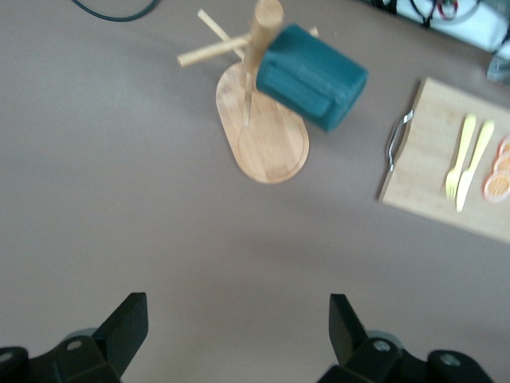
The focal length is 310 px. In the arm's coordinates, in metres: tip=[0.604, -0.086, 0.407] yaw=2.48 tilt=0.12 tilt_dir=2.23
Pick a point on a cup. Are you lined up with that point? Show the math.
Cup: pixel (315, 76)
Spot straight below the gripper: (226, 203)
Error right in the image ≈ 0.085 m
Error up in the image ≈ 0.158 m
Image right, in the arm's axes = (cos(yaw), sin(yaw)) = (cos(2.48), sin(2.48)) = (-0.789, 0.614)
Image up, in the arm's axes = (-sin(yaw), cos(yaw)) = (-0.614, -0.789)
Move = error right * image right + error up * image up = 0.085 * (-0.789, 0.614) + 0.158 * (-0.614, -0.789) = (-0.164, -0.072) m
New position = tip + move = (0.604, -0.086) + (-0.164, -0.072) = (0.440, -0.158) m
Distance to move = sqrt((-0.164)^2 + (-0.072)^2) = 0.179 m
Lined up (within 0.02 m)? 0.179 >= 0.02, so no
